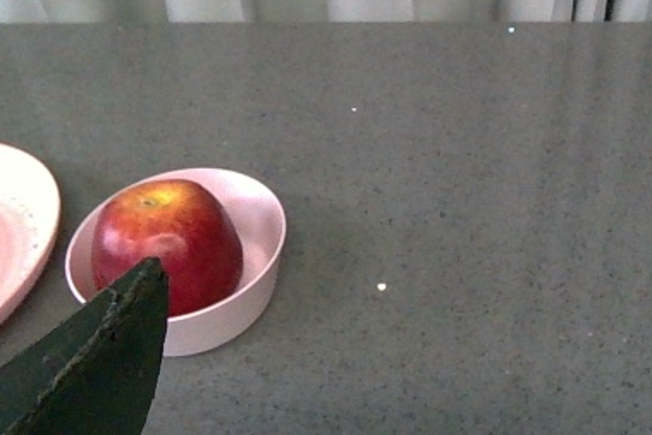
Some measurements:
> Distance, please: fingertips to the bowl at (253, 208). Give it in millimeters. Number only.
336
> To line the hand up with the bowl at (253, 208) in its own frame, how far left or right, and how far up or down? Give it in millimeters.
left by 96 / down by 187
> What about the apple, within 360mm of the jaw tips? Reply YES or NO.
YES
